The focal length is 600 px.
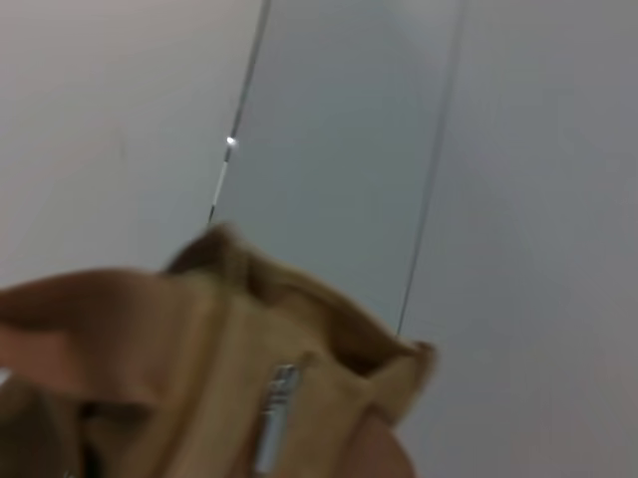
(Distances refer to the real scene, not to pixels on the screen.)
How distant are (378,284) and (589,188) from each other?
0.235 meters

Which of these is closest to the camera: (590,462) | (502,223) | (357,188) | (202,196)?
(590,462)

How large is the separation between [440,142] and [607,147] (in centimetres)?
18.0

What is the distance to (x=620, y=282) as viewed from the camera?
533mm

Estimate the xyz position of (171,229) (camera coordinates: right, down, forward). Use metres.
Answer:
(-0.224, -0.016, 0.881)

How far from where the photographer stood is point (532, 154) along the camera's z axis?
0.620 metres

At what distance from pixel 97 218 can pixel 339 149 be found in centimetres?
32.9

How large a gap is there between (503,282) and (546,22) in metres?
0.292

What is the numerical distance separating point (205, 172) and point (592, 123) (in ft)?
1.793

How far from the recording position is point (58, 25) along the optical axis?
28.50 inches

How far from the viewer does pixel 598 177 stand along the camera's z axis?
570mm

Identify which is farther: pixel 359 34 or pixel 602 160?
pixel 359 34

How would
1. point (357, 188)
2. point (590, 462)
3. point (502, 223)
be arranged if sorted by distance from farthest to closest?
point (357, 188) → point (502, 223) → point (590, 462)

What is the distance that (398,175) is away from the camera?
70.7 cm

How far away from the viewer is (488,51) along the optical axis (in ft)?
2.273

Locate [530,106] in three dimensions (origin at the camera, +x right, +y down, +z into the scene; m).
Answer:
(0.215, -0.141, 0.639)

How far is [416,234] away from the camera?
0.667 meters

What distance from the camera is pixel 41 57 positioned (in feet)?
2.343

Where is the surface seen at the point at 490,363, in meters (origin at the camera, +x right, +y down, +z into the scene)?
(0.156, 0.117, 0.573)

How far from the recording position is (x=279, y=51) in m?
0.930

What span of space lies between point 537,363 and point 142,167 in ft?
1.861

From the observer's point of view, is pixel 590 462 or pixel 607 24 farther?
pixel 607 24

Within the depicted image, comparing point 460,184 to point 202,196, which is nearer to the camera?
point 460,184
